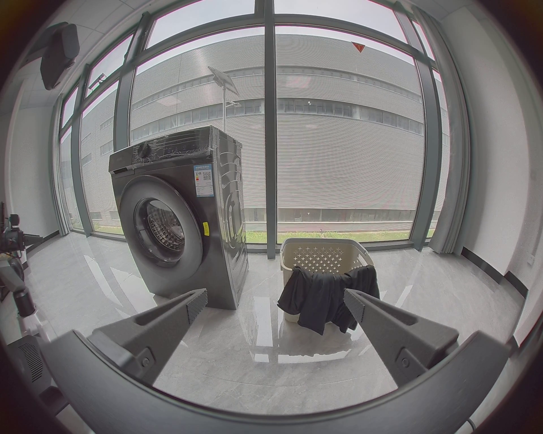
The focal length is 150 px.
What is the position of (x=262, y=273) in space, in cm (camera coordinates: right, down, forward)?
(-6.0, 38.9, 96.8)

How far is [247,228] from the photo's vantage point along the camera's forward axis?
4.002ft

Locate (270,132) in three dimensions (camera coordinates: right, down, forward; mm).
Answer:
(-9, -531, 844)

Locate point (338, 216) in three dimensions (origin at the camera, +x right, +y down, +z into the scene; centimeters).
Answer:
(55.4, -1.0, 115.8)

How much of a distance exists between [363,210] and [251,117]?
3.818 ft

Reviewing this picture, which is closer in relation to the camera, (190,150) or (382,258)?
(190,150)

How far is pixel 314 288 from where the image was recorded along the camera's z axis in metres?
0.46

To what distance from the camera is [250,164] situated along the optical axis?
1051 millimetres

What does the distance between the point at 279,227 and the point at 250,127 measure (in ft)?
2.65

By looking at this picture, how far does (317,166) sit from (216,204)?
32.98 inches

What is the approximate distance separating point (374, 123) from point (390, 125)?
170 mm

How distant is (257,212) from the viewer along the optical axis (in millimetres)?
1167

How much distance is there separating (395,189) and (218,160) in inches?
55.11

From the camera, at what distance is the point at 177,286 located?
632 mm

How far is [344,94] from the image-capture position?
831mm

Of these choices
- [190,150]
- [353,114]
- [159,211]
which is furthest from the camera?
[353,114]

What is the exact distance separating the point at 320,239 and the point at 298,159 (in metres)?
0.63

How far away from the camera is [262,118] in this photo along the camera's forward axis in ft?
3.08

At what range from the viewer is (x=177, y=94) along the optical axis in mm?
871

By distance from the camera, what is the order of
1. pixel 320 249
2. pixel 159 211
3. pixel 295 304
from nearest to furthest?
pixel 295 304, pixel 159 211, pixel 320 249

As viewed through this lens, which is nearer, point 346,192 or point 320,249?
point 320,249

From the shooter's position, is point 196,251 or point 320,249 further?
point 320,249

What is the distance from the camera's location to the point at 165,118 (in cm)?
94.4
